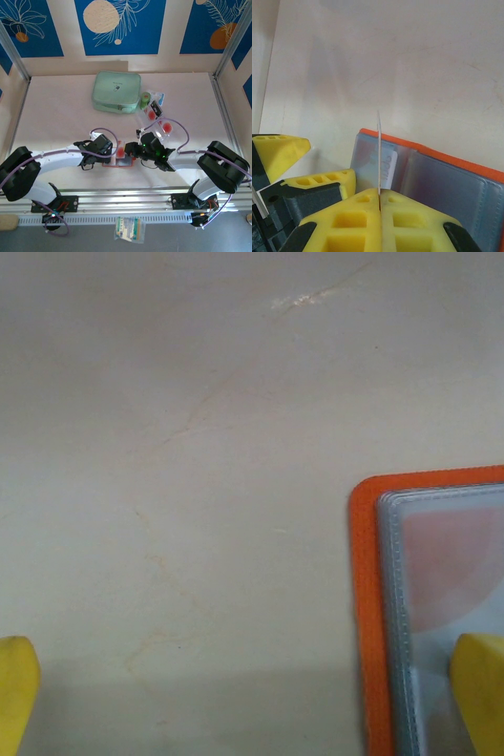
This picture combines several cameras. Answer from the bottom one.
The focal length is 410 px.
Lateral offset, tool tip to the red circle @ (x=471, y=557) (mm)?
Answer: 56 mm to the right.
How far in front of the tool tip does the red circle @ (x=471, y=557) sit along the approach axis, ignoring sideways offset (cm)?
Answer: 1.6 cm.
